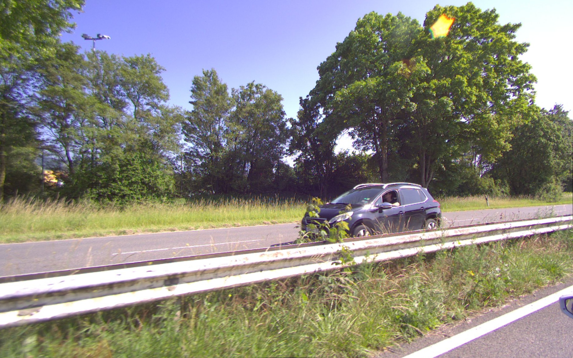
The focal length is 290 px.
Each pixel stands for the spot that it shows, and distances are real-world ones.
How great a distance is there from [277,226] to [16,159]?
21.4 meters

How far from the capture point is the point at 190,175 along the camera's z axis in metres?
27.0

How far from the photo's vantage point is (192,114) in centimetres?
2477

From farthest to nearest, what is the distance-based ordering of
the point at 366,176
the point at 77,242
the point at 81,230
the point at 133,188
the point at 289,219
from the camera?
the point at 366,176, the point at 133,188, the point at 289,219, the point at 81,230, the point at 77,242

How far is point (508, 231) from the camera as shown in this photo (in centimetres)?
575

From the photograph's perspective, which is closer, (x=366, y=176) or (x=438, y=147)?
(x=438, y=147)

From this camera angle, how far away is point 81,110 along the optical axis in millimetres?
19577

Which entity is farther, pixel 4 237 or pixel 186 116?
pixel 186 116

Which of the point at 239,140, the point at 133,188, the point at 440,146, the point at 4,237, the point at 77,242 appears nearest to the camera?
the point at 77,242

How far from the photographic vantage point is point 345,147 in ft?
125

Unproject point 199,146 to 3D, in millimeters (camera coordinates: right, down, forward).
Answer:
(-8702, -3290, 28706)

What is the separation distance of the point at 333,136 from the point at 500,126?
1520cm

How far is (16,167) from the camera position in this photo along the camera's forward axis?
68.6ft

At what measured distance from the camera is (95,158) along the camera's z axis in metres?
22.3

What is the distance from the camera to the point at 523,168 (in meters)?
37.7

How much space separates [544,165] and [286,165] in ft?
120

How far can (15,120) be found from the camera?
22337mm

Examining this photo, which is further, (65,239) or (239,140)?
(239,140)

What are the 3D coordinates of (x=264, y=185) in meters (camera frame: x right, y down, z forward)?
(-2.47, 0.42, 29.78)

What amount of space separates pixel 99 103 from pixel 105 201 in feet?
21.8

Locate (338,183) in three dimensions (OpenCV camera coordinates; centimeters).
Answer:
(586, 24, 3475)

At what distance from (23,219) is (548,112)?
54668 mm

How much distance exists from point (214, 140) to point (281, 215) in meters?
12.1
